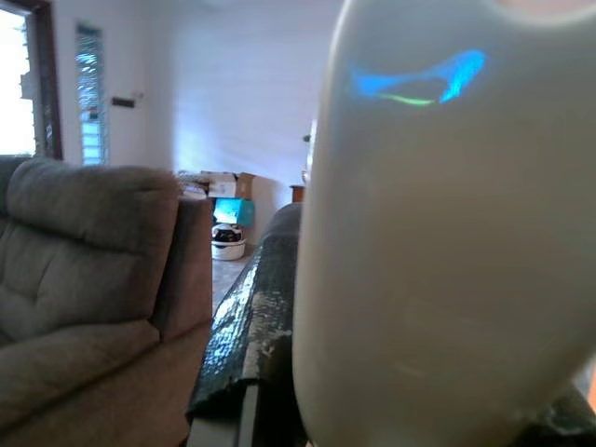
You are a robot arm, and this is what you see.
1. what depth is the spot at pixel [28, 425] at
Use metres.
0.775 metres
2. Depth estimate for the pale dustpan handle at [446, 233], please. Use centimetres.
6.1 centimetres
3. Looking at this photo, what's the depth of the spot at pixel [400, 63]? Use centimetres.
6.2 centimetres
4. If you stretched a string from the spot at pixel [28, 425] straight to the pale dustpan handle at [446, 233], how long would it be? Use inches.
39.5 inches
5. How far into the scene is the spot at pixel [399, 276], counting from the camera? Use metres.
0.064 metres
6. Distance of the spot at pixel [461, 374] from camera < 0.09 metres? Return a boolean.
true
